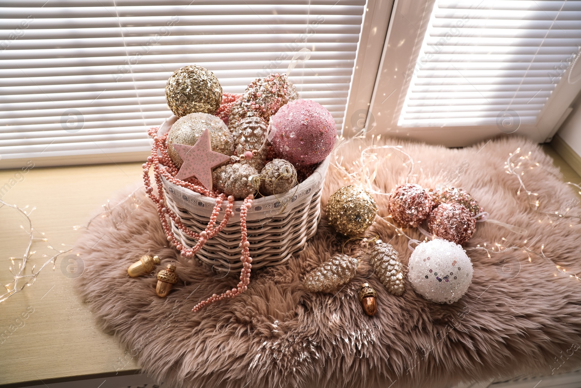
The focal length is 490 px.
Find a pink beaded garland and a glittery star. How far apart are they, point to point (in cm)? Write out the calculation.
Pink beaded garland: pixel (210, 228), depth ≈ 64.1 cm
Glittery star: pixel (199, 160), depth ≈ 65.1 cm
Gap in the image plane ≈ 9.2 cm
Depth gap = 65.1 - 64.1 = 1.0 cm
Total distance = √(gap in the image plane² + depth gap²) = √(9.2² + 1.0²) = 9.3 cm
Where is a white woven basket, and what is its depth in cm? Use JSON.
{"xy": [263, 223], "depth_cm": 66.2}
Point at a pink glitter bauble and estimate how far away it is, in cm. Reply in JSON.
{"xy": [303, 132], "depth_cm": 65.9}
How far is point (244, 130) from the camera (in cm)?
68.8
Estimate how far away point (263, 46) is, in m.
0.875
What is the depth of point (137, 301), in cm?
72.3
